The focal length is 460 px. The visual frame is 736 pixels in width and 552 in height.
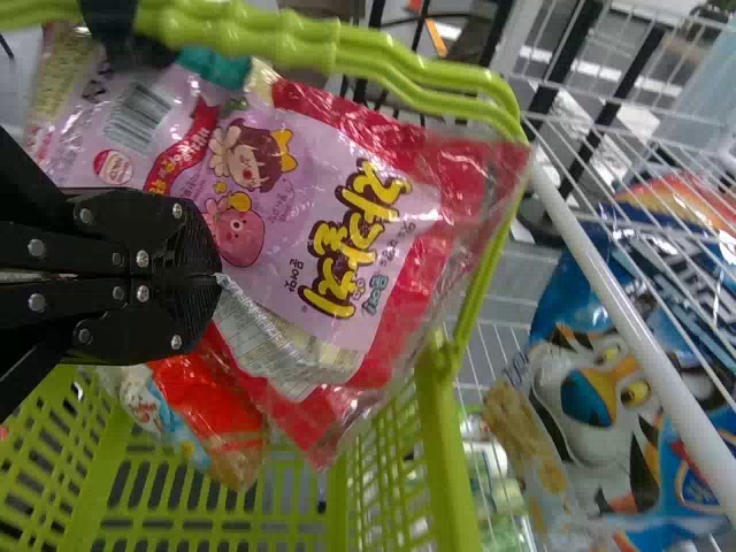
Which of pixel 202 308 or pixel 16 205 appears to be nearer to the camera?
pixel 16 205

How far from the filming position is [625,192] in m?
0.413

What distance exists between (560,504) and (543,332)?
0.153 meters

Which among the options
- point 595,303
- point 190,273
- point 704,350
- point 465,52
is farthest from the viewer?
point 465,52

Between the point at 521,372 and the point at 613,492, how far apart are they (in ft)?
0.426

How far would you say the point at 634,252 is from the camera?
0.376 metres

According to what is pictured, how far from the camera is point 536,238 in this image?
2.104 m

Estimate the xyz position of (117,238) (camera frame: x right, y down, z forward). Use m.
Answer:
(-0.068, -0.009, 0.120)

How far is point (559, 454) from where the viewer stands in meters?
0.384

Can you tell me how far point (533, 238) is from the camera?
6.863 ft

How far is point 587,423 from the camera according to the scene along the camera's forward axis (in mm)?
368

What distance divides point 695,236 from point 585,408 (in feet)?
0.537

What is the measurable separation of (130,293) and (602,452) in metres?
0.363

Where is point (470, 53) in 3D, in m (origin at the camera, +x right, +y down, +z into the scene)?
(0.364, -0.822, 1.679)

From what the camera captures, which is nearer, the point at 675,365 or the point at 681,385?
the point at 681,385

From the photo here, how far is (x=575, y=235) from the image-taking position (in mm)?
253

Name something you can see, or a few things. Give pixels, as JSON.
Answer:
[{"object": "red-orange bag", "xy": [212, 401]}]

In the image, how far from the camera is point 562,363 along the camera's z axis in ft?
1.326
